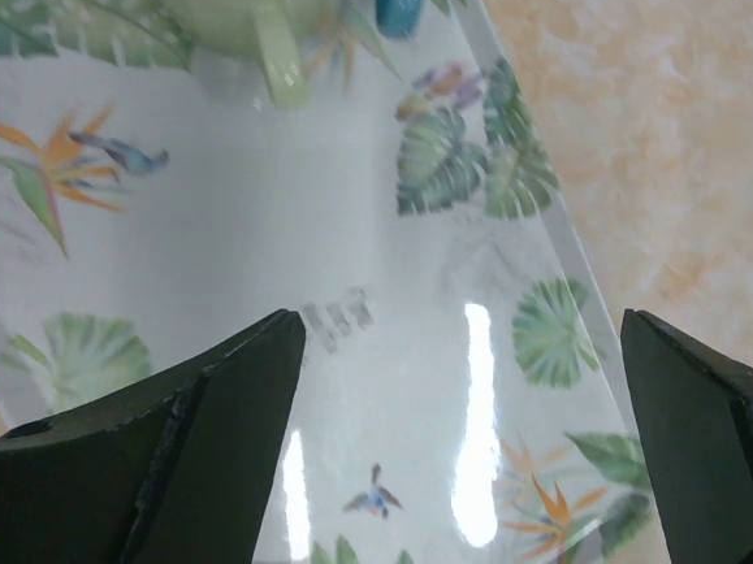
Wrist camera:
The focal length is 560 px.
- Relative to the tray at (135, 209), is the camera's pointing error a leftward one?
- no
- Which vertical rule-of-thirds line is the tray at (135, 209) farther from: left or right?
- right
